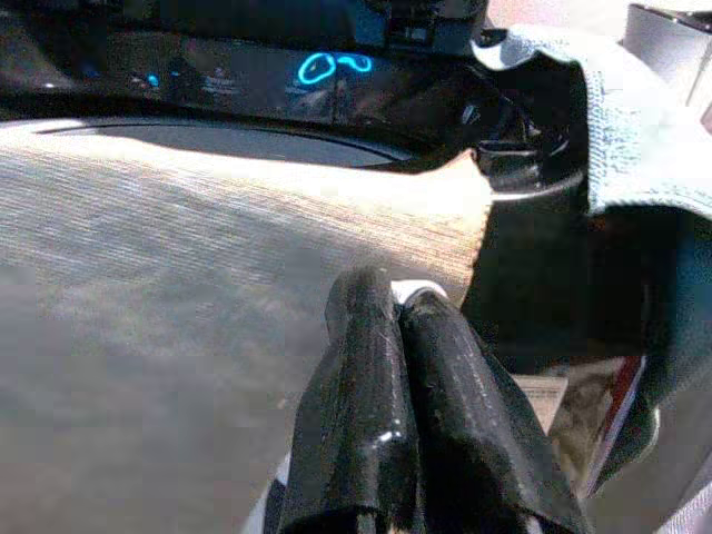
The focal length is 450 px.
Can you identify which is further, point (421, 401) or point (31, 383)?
point (31, 383)

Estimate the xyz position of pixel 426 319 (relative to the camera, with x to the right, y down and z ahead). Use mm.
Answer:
(13, 11, 81)

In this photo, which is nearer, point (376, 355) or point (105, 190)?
point (376, 355)

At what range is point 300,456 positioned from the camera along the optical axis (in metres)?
0.060

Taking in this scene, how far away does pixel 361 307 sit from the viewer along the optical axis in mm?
79

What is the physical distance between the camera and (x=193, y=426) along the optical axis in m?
0.145

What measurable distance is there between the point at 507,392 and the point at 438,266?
0.055m

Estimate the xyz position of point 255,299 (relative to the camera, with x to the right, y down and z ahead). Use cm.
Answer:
(-2.8, 1.1, 12.5)

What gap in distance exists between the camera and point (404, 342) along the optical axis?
80mm

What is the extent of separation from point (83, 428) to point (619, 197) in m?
0.178

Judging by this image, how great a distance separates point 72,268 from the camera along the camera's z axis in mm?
125

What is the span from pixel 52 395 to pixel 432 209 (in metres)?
0.135

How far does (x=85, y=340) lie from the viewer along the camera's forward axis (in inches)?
5.31

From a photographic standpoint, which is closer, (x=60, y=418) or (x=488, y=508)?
(x=488, y=508)

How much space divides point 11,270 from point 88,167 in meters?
0.039

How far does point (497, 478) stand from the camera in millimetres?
53

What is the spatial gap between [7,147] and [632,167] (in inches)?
6.62

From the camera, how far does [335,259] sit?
0.387ft

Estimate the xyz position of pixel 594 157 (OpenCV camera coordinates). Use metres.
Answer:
(0.063, -0.027, 0.118)

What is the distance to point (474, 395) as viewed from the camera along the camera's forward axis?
0.062 metres

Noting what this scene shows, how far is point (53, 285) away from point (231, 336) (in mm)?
53
